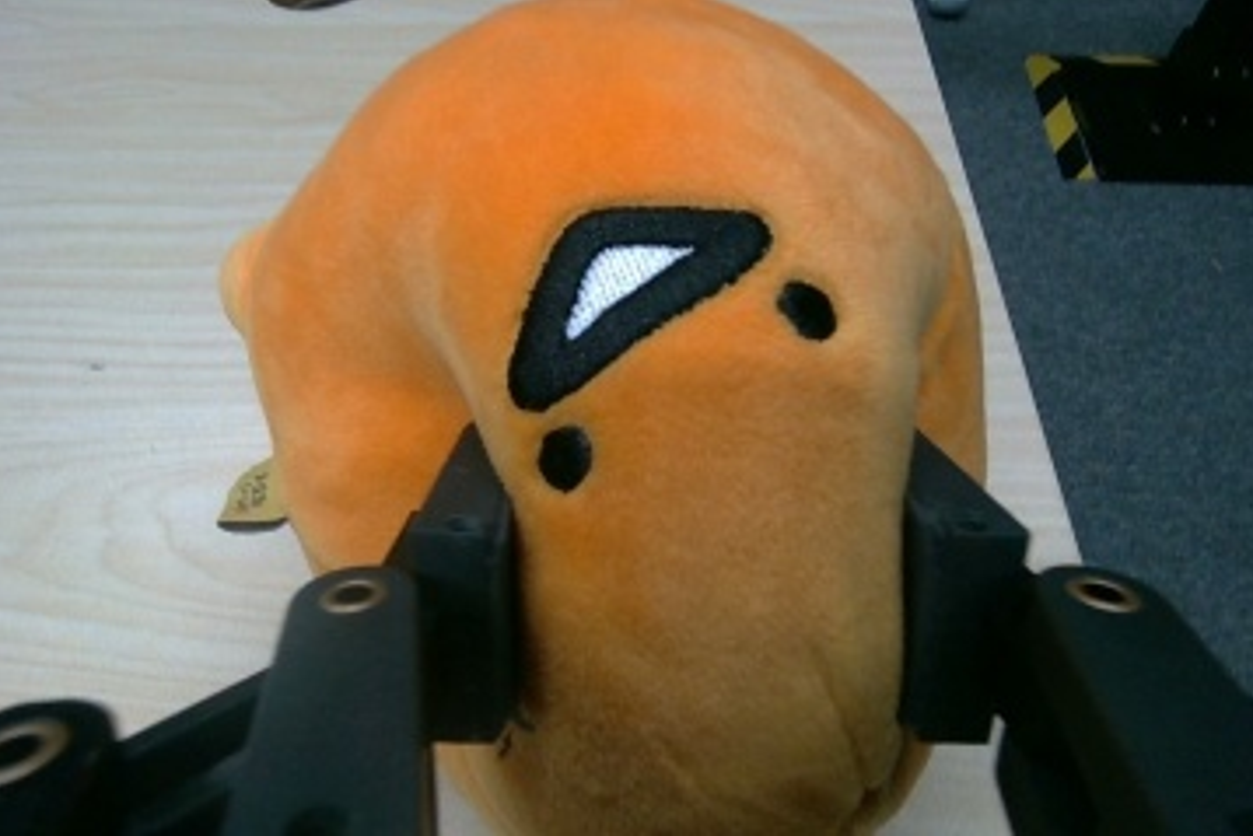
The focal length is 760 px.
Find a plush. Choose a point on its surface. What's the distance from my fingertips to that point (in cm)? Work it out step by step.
Where the fingertips would meet: at (677, 474), depth ~ 11.2 cm
Plush: at (610, 253), depth ~ 7.0 cm
Ahead = object depth - fingertip depth = 7.0 - 11.2 = -4.2 cm
Right of the fingertips ~ -1.0 cm
Down from the fingertips ~ -2.3 cm
Total distance = sqrt(ahead**2 + right**2 + down**2) = sqrt((-4.2)**2 + (-1.0)**2 + (-2.3)**2) = 4.9 cm
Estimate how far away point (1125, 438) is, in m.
0.809
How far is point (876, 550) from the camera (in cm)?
7.1
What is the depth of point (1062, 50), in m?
1.230
